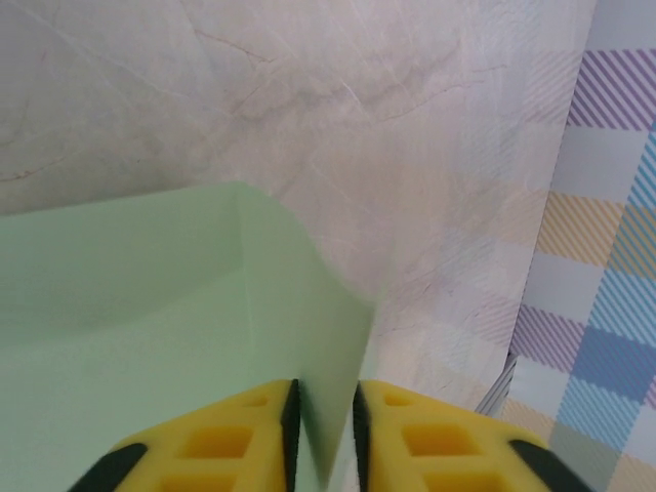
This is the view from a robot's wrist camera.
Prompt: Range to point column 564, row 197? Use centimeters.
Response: 54.6

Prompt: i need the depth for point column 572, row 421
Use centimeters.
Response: 61.0

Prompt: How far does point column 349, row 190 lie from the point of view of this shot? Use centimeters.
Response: 17.6

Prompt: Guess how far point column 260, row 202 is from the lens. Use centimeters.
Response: 13.9

